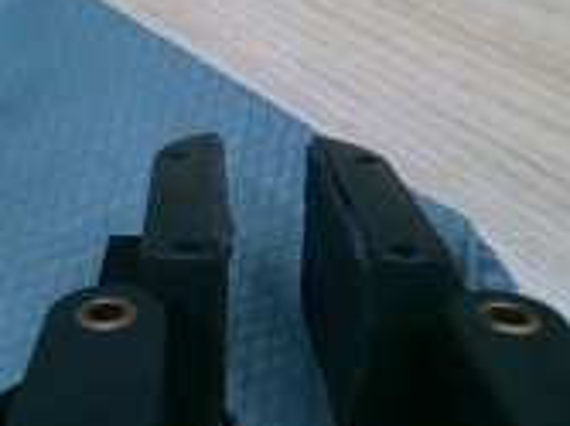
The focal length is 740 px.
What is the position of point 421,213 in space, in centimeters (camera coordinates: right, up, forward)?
(1.4, 0.0, 8.2)

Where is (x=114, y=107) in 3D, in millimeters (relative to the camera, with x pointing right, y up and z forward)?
(-29, 18, 122)

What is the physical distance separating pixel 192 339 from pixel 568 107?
0.10m

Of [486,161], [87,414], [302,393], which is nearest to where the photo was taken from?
[87,414]

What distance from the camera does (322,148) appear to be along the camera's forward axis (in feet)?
0.32

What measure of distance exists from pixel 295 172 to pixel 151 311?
0.176ft

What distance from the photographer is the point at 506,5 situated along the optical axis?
0.16m

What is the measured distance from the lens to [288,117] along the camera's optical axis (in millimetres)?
129

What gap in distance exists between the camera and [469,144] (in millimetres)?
141

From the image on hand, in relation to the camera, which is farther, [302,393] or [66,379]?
[302,393]

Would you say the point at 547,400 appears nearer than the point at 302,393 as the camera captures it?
Yes

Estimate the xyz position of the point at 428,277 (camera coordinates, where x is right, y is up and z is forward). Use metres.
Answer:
(0.014, -0.006, 0.074)

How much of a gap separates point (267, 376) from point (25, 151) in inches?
2.13

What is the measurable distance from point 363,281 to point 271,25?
8.9cm

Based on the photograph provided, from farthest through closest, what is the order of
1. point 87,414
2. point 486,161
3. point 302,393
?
1. point 486,161
2. point 302,393
3. point 87,414

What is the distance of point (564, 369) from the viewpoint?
0.07m

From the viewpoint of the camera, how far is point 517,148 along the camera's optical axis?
141mm

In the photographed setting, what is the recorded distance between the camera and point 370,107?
0.14 metres

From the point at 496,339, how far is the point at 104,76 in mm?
85

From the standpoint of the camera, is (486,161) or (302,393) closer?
(302,393)

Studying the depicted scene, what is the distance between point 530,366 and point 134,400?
0.03 metres

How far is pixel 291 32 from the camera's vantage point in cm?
15.1

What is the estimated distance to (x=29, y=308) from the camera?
10.4 centimetres
